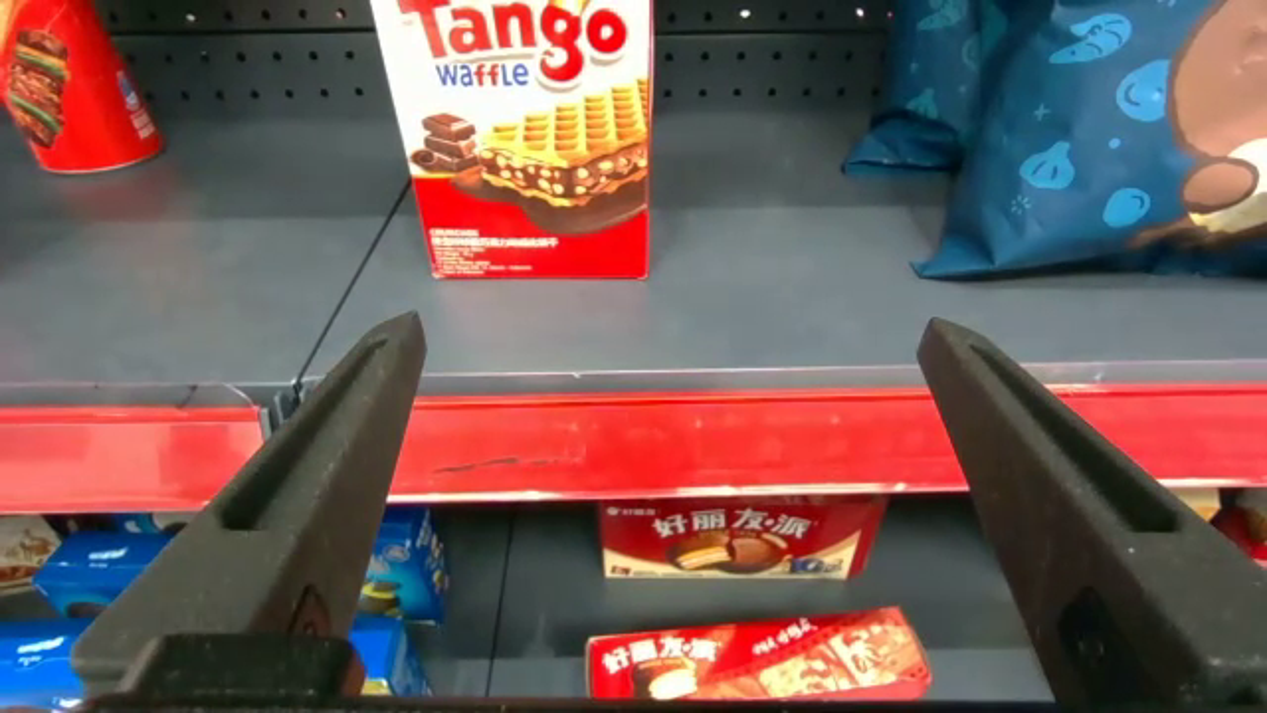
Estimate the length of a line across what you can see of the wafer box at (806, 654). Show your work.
Actual span: about 26.5 cm
Opposite edges: (586, 654), (925, 654)
Apparent span = 925 - 586 = 339 px
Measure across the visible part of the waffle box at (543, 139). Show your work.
Actual span: about 11.0 cm
Opposite edges: (402, 139), (648, 139)
Apparent span = 648 - 402 = 246 px
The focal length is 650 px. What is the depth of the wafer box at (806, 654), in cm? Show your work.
Depth = focal length * actual span / apparent span = 650 * 26.5 / 339 = 50.8 cm
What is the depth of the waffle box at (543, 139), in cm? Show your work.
Depth = focal length * actual span / apparent span = 650 * 11.0 / 246 = 29.1 cm
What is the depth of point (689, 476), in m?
0.268
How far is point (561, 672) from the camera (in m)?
0.590
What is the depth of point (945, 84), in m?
0.374
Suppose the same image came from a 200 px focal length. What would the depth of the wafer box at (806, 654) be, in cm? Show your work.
Depth = focal length * actual span / apparent span = 200 * 26.5 / 339 = 15.6 cm
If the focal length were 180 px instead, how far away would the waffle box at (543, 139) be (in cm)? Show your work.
Depth = focal length * actual span / apparent span = 180 * 11.0 / 246 = 8.0 cm
